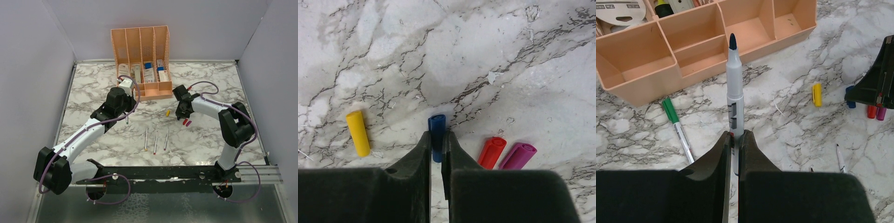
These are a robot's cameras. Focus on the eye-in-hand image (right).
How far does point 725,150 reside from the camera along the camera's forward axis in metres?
0.104

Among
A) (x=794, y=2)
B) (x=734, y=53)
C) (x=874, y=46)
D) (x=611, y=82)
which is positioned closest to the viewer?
(x=734, y=53)

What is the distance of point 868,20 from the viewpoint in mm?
405

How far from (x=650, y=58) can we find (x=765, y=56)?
18.9 cm

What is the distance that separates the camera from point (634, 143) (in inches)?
11.26

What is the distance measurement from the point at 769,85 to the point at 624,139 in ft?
0.791

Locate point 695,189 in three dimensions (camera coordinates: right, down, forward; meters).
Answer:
(-0.010, 0.017, 0.041)

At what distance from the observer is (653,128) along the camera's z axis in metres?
0.294

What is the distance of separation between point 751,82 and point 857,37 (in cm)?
24.7

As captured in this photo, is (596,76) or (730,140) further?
(596,76)

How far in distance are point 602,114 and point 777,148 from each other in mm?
270

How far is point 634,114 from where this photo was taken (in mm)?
294

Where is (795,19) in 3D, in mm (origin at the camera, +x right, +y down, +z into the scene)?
(96, -177, 372)

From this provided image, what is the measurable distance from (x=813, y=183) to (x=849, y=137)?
35.8 cm

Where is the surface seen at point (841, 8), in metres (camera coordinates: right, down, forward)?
(0.201, -0.214, 0.399)

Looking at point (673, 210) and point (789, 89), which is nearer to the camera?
point (673, 210)

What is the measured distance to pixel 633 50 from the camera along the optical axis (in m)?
0.265

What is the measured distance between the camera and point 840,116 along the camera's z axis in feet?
1.143

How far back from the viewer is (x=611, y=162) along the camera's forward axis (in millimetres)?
276

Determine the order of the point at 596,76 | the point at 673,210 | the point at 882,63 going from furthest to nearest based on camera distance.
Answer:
the point at 596,76 → the point at 882,63 → the point at 673,210

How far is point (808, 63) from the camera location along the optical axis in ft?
1.180

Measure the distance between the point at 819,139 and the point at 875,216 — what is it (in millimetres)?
158

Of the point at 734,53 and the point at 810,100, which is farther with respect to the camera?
the point at 810,100
